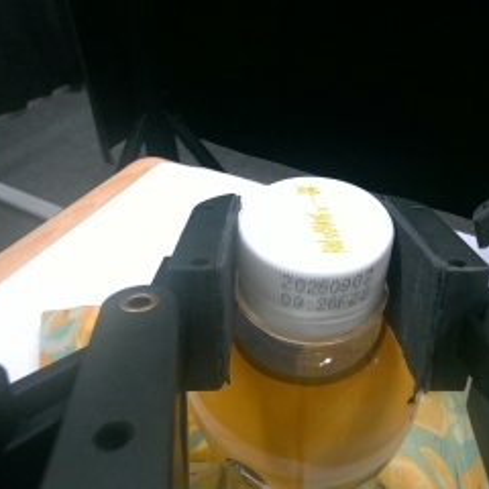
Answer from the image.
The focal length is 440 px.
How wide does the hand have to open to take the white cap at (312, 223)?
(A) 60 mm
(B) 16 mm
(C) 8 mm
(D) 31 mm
(D)
